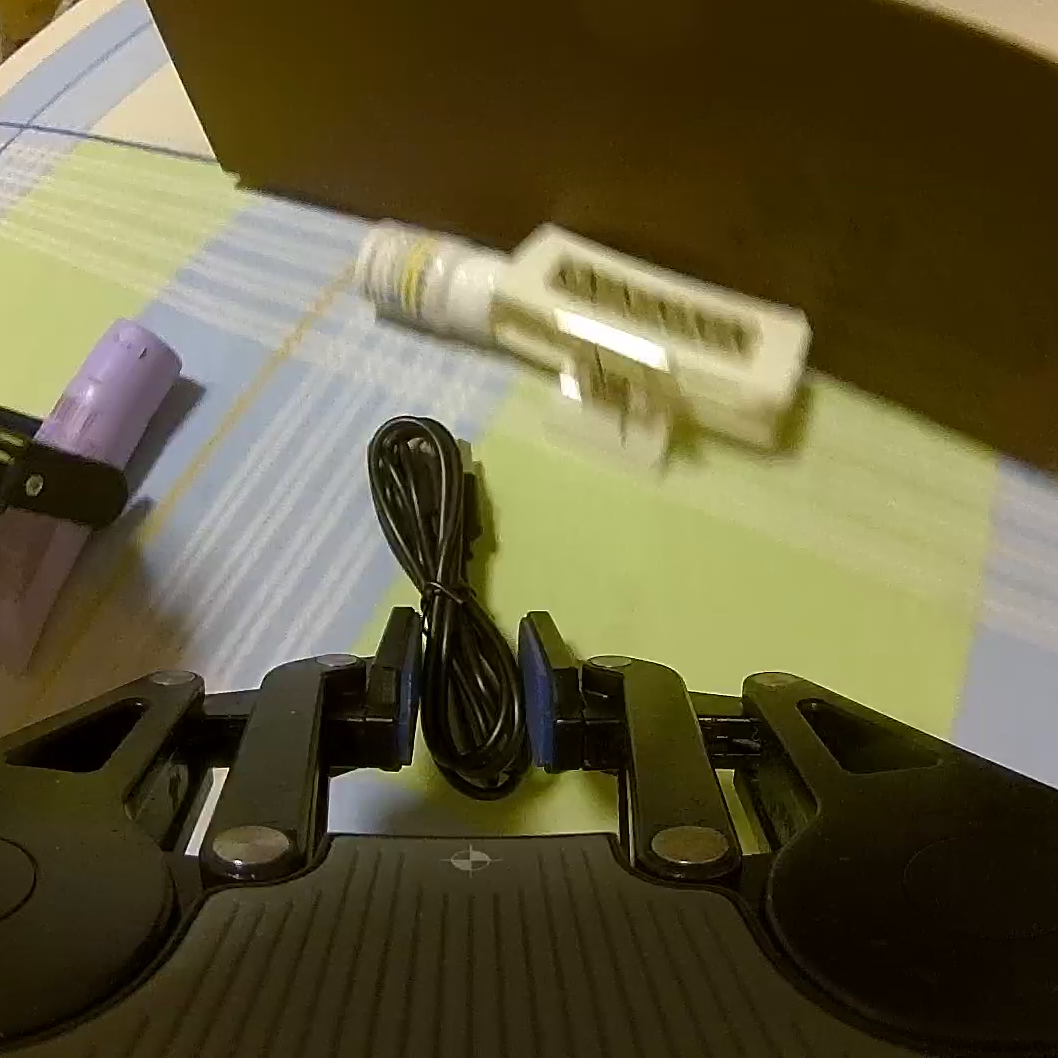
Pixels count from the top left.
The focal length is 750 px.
width (the small bottle near <423, 279>): 0.03 m
the purple bottle near <7, 590> depth: 0.18 m
real distance the small bottle near <423, 279> to the purple bottle near <7, 590>: 0.15 m
